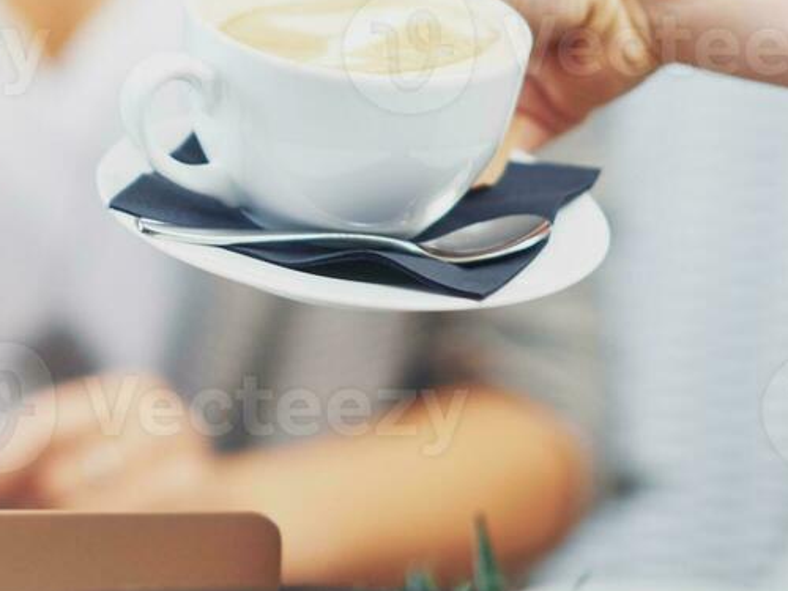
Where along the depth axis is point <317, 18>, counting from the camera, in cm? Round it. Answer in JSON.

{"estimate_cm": 96}

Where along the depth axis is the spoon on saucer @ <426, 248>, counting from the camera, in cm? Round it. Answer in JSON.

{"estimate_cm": 91}

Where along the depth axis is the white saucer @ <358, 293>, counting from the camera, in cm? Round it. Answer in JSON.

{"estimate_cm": 89}

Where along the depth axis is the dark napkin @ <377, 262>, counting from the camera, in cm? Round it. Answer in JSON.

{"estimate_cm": 90}

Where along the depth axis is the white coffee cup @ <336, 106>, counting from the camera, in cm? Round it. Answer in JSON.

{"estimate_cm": 91}

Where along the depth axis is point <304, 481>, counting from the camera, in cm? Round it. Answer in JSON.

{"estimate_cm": 154}

